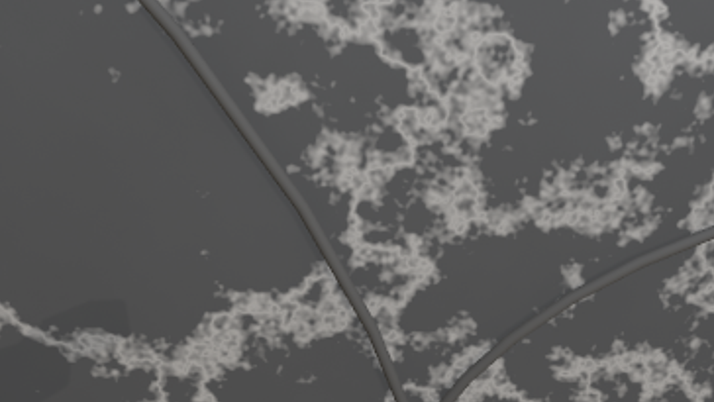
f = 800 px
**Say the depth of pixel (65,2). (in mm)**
Roughly 244 millimetres.

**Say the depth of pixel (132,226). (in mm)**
Roughly 270 millimetres.

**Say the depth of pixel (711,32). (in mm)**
Roughly 243 millimetres.

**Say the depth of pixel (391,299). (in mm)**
Roughly 278 millimetres.

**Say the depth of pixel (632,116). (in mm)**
Roughly 253 millimetres.

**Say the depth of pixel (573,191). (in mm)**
Roughly 263 millimetres.

